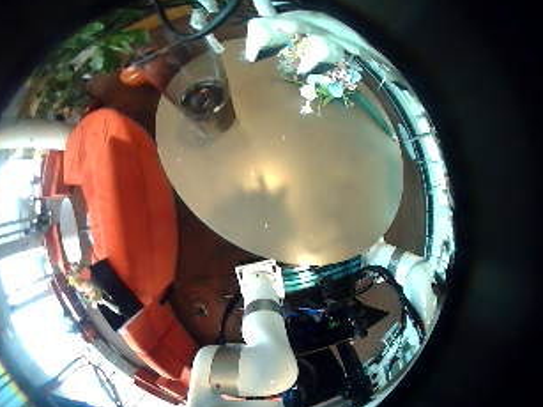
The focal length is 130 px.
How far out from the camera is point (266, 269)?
37.9cm

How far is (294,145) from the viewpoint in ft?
1.112

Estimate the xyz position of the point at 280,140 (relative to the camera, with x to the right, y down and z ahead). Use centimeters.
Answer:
(3.0, -15.5, 33.3)

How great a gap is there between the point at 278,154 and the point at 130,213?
2.377 ft

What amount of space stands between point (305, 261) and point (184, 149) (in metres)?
0.428

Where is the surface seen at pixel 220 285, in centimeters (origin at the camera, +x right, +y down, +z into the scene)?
(-40.9, 73.4, 97.1)

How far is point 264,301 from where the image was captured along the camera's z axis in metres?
0.251

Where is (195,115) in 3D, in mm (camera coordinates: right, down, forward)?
(-127, -179, 207)

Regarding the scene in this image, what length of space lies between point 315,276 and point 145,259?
2.832ft

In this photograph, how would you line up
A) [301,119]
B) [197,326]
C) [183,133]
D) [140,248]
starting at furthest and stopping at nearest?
[197,326] > [140,248] > [301,119] > [183,133]

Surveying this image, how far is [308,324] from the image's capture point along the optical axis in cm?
38.5

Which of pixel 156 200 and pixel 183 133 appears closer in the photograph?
pixel 183 133

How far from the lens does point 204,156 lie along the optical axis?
299 millimetres

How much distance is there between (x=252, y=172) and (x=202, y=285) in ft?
3.840

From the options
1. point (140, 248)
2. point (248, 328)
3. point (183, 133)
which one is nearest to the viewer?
point (248, 328)

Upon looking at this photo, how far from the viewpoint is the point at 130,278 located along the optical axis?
326 millimetres

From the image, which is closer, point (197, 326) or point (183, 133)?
point (183, 133)

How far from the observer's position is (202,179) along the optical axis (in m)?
0.296

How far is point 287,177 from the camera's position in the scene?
0.332 metres

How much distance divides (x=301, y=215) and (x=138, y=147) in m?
1.079

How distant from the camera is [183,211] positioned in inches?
36.57

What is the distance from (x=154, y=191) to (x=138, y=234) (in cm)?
34.5

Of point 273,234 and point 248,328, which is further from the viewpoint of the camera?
point 273,234
